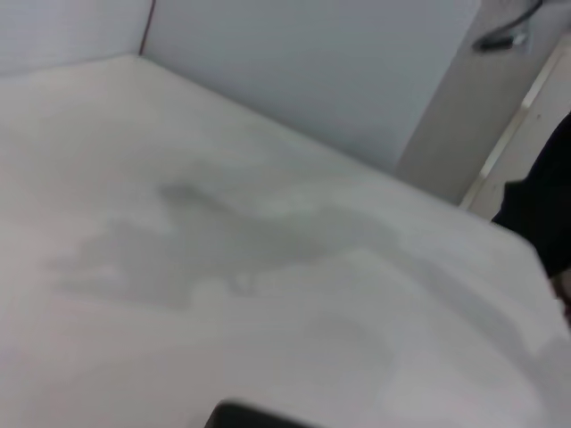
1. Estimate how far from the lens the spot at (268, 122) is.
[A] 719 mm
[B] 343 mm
[A]
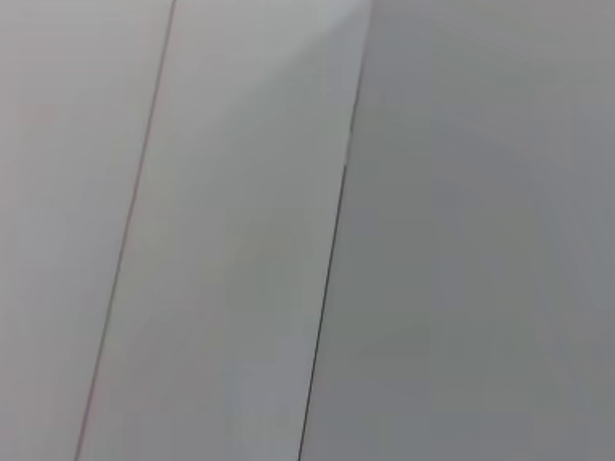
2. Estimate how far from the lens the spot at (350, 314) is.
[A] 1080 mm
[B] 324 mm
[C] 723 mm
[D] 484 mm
[A]
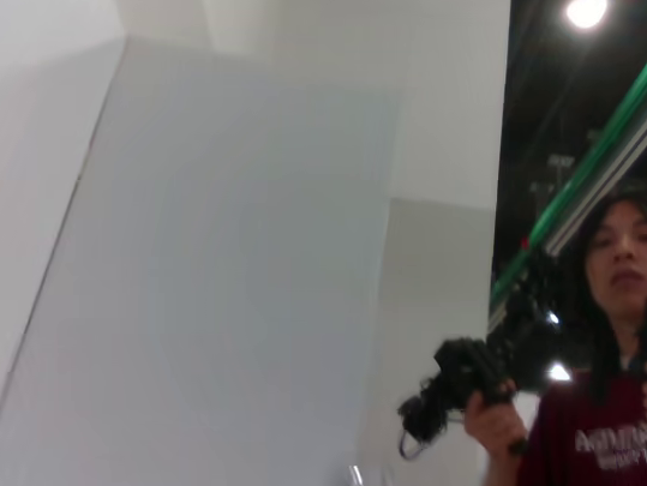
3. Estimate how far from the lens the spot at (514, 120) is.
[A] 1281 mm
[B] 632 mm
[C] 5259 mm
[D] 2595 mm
[C]
